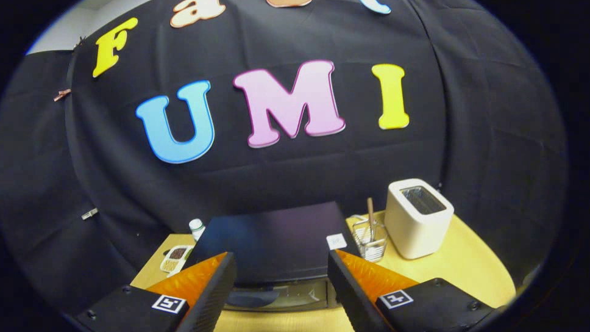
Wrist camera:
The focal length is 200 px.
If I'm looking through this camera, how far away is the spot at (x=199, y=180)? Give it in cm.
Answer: 68.8 cm.
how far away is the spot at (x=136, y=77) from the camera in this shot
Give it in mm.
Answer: 523 mm.
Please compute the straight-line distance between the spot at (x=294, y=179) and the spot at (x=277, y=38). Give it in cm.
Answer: 58.3 cm.
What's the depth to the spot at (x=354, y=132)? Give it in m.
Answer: 0.674 m.
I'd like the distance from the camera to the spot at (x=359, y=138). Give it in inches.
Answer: 26.8 in.
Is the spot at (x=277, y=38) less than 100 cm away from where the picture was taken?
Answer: Yep.
